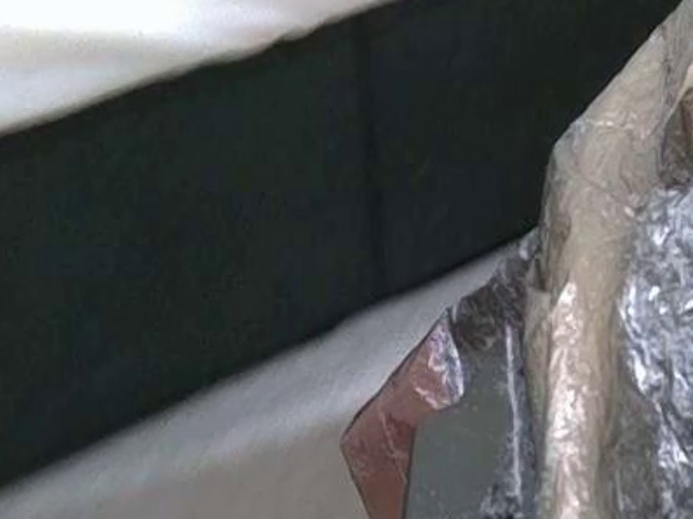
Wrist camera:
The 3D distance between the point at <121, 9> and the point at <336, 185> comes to 14.8cm.
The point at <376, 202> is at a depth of 51.9cm.
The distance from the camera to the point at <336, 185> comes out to 50.2cm.
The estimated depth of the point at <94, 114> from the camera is 42.9cm.
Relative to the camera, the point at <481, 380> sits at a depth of 13.0cm.
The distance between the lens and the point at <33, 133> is 42.2cm.
